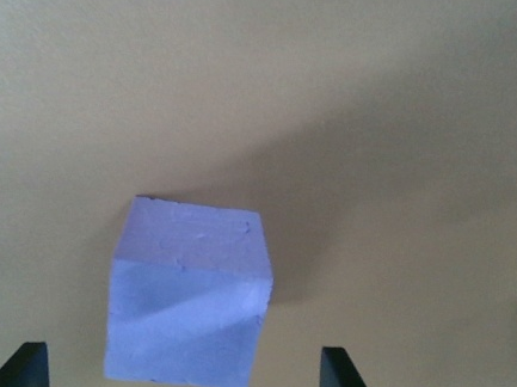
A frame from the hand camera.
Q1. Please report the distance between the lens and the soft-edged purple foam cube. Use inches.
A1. 7.0

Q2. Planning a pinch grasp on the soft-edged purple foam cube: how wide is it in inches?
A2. 2.4

